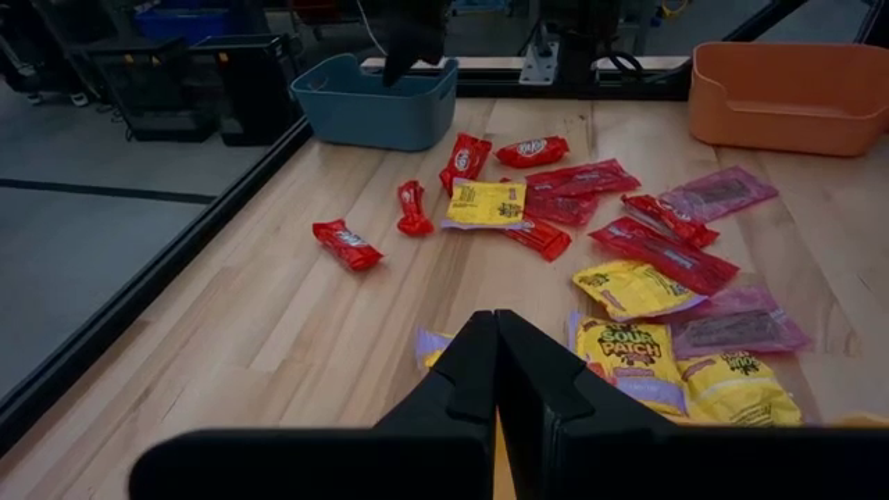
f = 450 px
Is the width of the yellow candy packet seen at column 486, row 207 shorter than 2 inches?
no
If the robot picked up the teal bin seen at column 363, row 113 and carried it over to the yellow candy packet, would it move up or down in the image?
down
